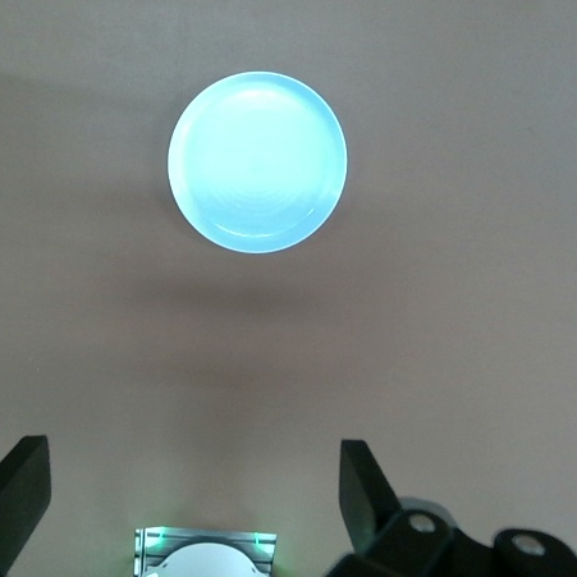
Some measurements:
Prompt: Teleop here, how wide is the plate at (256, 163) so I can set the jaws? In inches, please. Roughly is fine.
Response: roughly 7 inches

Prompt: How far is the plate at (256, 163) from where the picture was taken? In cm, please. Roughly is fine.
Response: roughly 53 centimetres

